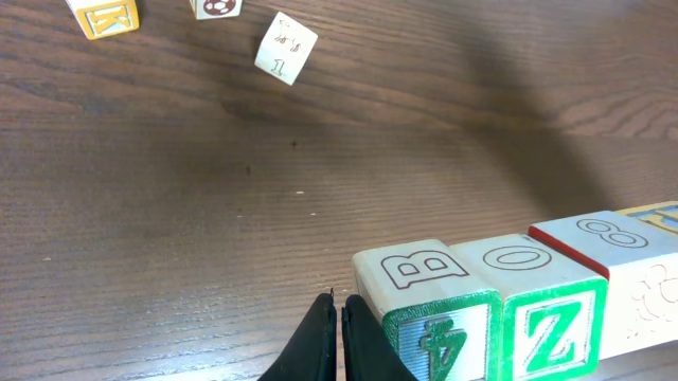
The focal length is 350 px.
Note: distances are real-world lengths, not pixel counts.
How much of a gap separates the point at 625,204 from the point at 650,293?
1.312 ft

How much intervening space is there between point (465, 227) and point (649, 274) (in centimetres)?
21.2

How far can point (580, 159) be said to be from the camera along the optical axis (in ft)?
1.24

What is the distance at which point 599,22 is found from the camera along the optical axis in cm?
44.4

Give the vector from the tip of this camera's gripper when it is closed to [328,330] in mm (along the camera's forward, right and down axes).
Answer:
(-23, -2, -4)

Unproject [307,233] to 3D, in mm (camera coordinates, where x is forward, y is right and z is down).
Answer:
(239, -23, 29)

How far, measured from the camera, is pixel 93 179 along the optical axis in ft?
0.64

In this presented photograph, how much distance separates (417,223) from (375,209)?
1.57 inches

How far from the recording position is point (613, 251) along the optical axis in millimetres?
92

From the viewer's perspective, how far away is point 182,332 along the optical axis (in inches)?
7.84

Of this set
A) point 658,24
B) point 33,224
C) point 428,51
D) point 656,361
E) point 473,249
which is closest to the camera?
point 473,249

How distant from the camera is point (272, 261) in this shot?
22.7 centimetres

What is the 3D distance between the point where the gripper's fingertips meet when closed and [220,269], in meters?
0.14

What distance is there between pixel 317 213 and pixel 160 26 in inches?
6.35

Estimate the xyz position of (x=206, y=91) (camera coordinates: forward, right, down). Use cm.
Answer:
(22.8, -9.0, -6.7)

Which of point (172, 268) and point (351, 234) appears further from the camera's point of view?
point (351, 234)

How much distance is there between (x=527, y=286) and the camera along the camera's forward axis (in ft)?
0.27

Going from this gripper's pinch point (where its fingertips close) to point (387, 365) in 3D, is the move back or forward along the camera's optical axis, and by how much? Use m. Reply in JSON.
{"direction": "back", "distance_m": 0.037}

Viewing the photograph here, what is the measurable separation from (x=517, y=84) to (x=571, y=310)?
13.13 inches

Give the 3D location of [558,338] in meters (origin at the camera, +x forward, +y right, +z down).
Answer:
(0.085, 0.054, 0.037)

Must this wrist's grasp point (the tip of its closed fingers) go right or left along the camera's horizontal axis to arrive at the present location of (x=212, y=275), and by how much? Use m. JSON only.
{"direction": "left", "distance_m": 0.078}

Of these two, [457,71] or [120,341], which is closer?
[120,341]

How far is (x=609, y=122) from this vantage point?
0.41m

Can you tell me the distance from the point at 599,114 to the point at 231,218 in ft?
1.44

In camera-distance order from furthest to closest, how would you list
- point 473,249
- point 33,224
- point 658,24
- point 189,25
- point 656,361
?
point 658,24 > point 656,361 > point 189,25 > point 33,224 > point 473,249

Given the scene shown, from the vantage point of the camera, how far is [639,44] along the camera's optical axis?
47.7 centimetres

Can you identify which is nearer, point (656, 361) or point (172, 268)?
point (172, 268)
